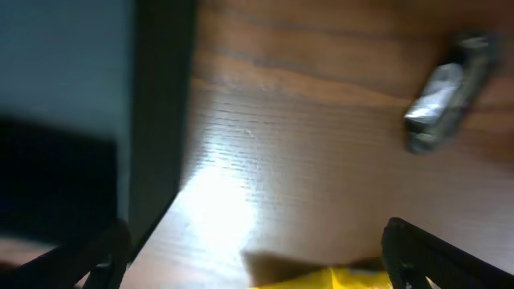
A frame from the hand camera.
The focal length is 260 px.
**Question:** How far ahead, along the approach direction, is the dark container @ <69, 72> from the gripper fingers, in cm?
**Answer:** 12.3

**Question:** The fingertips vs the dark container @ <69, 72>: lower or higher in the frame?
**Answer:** lower

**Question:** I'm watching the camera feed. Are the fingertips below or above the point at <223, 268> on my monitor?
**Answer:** above

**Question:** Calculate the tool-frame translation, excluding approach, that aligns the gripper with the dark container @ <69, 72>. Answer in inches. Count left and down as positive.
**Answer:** 5.4, -1.5

